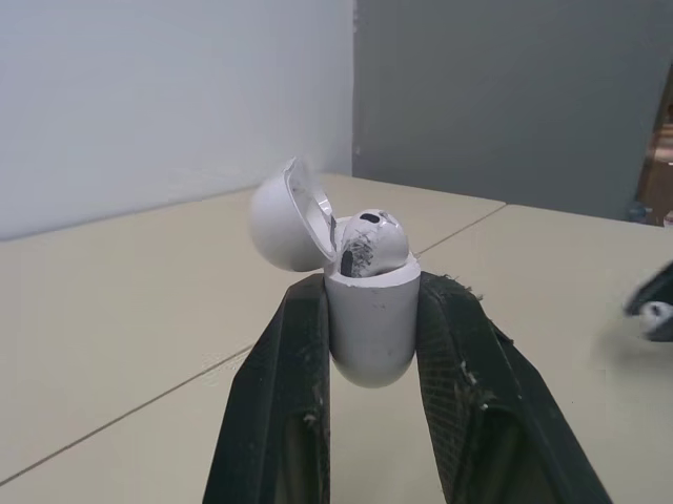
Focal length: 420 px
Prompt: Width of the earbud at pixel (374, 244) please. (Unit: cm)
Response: 1.3 centimetres.

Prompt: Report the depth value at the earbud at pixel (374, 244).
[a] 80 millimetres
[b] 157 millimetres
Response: a

